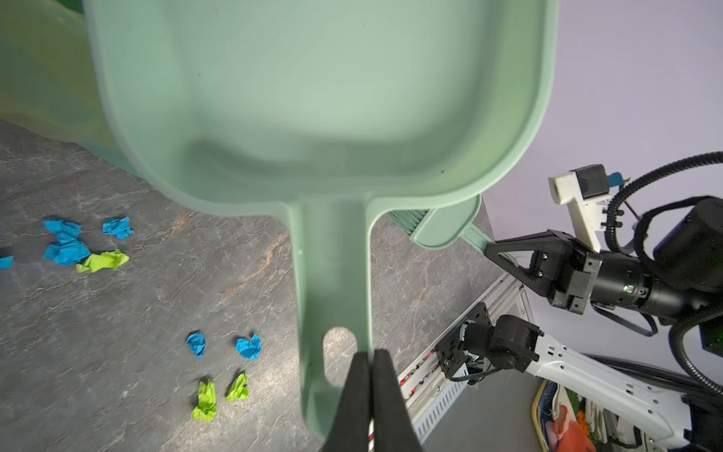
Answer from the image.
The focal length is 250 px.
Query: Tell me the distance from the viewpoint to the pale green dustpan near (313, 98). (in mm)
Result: 100 mm.
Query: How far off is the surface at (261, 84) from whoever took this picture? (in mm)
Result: 100 mm.
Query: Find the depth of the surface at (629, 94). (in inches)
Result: 20.2 in.
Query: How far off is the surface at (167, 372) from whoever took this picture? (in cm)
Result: 28.6 cm.
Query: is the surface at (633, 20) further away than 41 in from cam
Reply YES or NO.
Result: NO.
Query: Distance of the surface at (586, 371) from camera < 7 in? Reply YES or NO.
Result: NO.
